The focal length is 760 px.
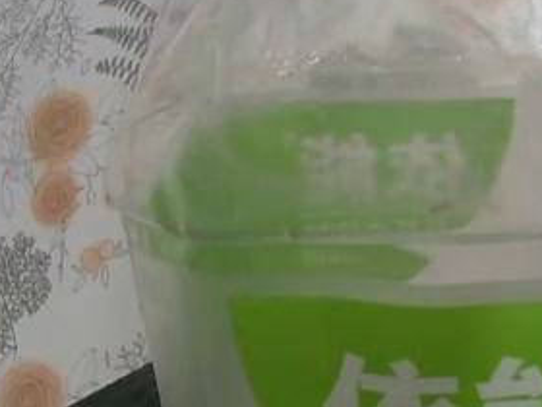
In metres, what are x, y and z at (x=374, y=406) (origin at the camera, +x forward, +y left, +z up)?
(0.067, -0.009, -0.018)

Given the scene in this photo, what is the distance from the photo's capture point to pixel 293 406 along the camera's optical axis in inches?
2.75

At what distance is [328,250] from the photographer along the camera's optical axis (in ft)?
0.212

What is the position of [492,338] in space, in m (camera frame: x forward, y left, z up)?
(0.062, -0.019, -0.011)

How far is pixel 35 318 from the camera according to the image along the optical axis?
1.358ft

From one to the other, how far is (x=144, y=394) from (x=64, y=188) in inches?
13.62

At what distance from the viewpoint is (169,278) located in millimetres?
73

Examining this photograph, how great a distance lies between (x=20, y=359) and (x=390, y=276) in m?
0.381

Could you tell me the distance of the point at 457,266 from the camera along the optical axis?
0.062 meters

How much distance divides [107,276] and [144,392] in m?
0.316

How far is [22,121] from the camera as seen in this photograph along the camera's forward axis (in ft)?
1.475

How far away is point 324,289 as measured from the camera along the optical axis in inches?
2.56

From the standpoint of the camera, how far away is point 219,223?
0.068 meters

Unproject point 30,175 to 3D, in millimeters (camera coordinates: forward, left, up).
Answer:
(438, 128, 15)

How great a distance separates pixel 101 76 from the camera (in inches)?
17.19
